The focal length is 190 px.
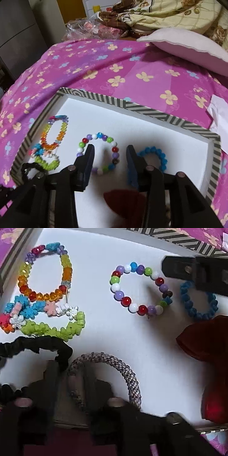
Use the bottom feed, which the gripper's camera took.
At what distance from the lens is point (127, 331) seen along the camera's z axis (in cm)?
17.9

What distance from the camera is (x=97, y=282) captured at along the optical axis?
0.19 m

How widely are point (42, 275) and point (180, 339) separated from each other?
15.5 cm

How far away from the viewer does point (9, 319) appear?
14.2 cm

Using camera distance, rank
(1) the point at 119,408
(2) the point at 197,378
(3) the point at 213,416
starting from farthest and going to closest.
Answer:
1. (2) the point at 197,378
2. (3) the point at 213,416
3. (1) the point at 119,408

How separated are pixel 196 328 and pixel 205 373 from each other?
4.9 centimetres

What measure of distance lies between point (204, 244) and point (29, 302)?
9.55 inches

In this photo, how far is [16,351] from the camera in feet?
0.45

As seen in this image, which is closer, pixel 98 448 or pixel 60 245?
pixel 98 448

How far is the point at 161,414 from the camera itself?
0.16 m

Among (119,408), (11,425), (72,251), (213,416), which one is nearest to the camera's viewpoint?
(11,425)

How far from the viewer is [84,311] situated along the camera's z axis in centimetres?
17.5

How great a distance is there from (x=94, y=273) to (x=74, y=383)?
117 mm

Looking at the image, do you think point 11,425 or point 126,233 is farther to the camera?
point 126,233

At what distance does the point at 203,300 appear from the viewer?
22.4 cm

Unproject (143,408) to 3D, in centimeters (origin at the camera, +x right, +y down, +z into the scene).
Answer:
(2.8, 5.7, 15.7)

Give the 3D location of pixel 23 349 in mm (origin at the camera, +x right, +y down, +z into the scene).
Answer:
(-73, 8, 143)

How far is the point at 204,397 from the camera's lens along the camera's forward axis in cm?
17.4

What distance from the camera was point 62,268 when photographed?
0.19 meters

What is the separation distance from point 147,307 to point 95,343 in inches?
2.54

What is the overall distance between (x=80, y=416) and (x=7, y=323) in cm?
9.7

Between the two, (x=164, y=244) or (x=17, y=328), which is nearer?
(x=17, y=328)

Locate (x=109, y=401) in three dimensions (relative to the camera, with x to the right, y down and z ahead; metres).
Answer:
(-0.001, 0.028, 0.085)
